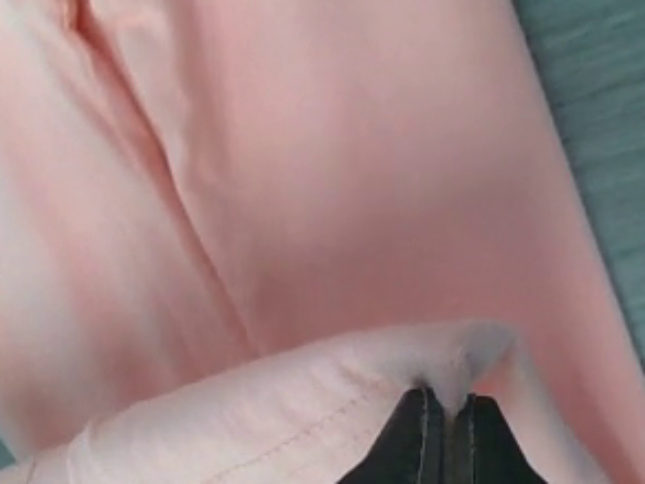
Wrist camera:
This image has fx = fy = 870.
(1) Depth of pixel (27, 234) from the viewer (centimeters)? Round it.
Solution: 29 centimeters
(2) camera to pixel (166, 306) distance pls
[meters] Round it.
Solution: 0.27 meters
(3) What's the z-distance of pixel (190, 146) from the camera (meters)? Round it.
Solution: 0.24 meters
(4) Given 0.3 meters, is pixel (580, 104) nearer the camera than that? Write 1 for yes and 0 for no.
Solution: 1
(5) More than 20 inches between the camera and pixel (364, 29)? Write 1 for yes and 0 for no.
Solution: 0
